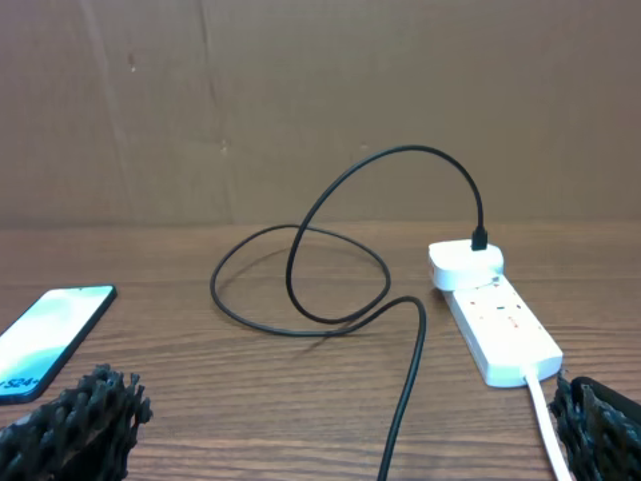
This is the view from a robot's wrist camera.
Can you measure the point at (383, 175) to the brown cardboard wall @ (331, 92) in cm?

13.2 cm

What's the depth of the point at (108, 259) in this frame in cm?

57.5 cm

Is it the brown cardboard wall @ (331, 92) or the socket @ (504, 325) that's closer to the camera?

The socket

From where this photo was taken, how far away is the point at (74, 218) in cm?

68.1 cm

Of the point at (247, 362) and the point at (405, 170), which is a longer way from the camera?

The point at (405, 170)

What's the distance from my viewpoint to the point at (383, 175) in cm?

60.2 cm

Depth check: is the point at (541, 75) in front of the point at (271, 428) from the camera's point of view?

Nope

